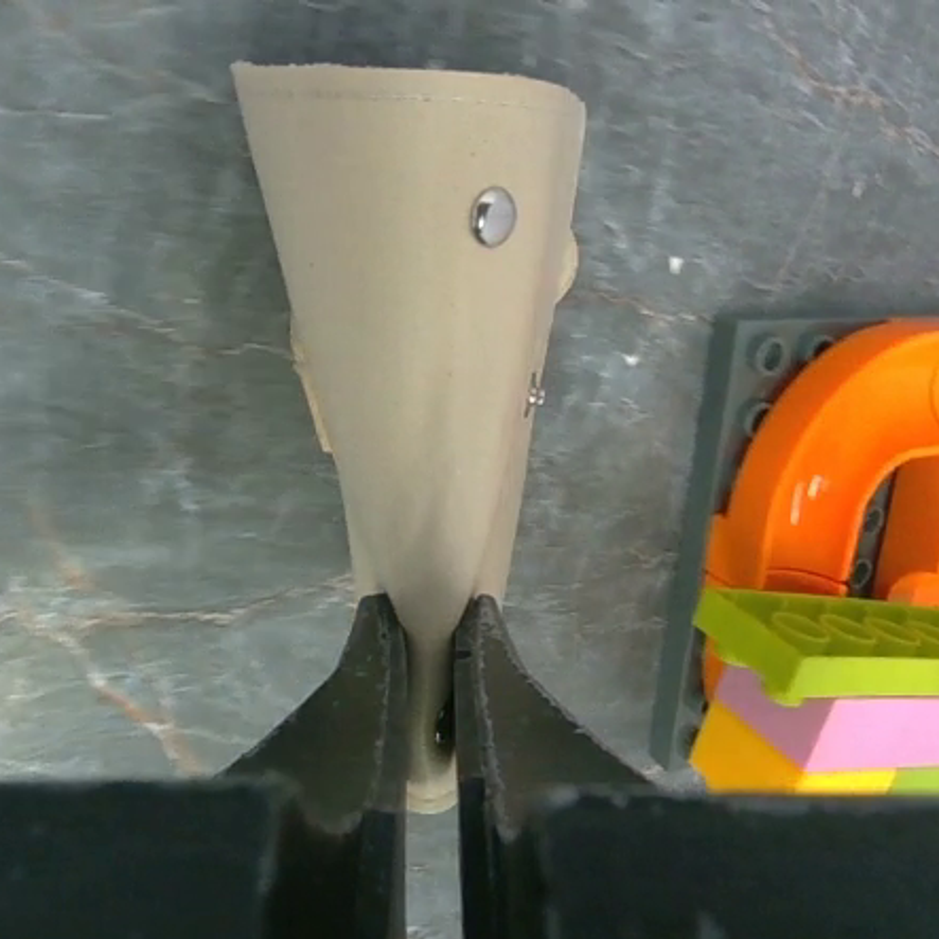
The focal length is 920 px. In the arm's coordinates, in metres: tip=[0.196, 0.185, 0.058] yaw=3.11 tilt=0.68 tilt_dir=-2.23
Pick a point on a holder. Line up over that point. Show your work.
Holder: at (422, 319)
Spot straight below the gripper: (330, 511)
Gap right in the picture ≈ -0.009 m, ignoring height (the point only appears right of the landing spot because of the viewpoint)
Gap up in the picture ≈ 0.051 m
Picture right, in the arm's axes = (cos(yaw), sin(yaw)) = (cos(3.11), sin(3.11)) = (-1.000, 0.032)
Picture up, in the arm's axes = (-sin(yaw), cos(yaw)) = (-0.032, -1.000)
Move = gap right × picture right + gap up × picture up = -0.009 × (-1.000, 0.032) + 0.051 × (-0.032, -1.000) = (0.007, -0.051) m
Target = tip + move = (0.196, 0.185) + (0.007, -0.051) = (0.203, 0.134) m
Length of the move = √(0.007² + (-0.051)²) = 0.051 m
Lined up before moving (within 0.02 m)? 0.051 ≥ 0.02, so no
